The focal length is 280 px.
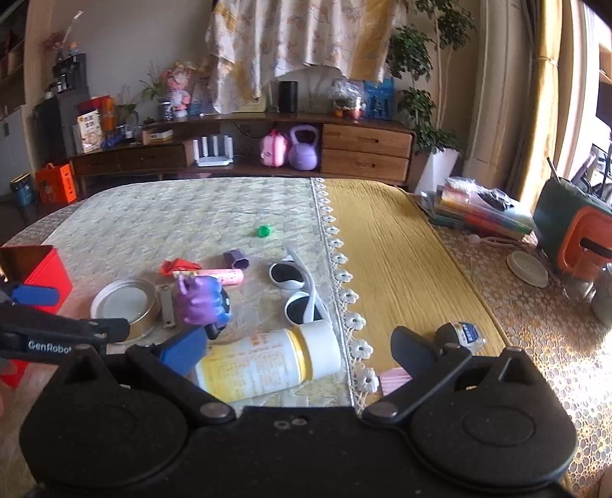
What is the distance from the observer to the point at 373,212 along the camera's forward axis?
473mm

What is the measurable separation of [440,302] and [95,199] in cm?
65.4

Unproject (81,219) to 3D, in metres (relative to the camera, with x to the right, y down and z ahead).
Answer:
(-0.426, -0.082, 0.432)

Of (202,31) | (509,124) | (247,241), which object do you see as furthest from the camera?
(202,31)

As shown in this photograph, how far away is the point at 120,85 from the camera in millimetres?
1597

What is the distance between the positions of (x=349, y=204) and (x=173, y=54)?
1919mm

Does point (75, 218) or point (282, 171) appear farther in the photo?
point (282, 171)

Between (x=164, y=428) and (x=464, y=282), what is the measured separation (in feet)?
1.20

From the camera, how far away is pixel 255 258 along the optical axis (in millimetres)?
349

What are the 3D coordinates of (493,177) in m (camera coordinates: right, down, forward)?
(1.118, -0.489, 1.328)

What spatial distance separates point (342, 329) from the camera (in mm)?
260

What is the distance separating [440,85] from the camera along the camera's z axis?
1.28m

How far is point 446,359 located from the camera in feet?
0.25

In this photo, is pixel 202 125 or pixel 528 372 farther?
pixel 202 125

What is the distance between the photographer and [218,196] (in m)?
0.50

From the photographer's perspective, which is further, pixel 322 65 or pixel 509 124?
pixel 322 65

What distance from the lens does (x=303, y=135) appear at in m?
1.54

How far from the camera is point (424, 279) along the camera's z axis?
327 millimetres

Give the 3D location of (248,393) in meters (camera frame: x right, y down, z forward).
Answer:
(-0.036, 0.092, 0.183)

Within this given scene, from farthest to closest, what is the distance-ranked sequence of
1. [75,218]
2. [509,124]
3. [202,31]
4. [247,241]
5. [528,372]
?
1. [202,31]
2. [509,124]
3. [75,218]
4. [247,241]
5. [528,372]

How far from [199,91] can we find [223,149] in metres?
0.49

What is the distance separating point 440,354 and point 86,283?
38.8 centimetres

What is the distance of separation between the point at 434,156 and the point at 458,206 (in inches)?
46.38
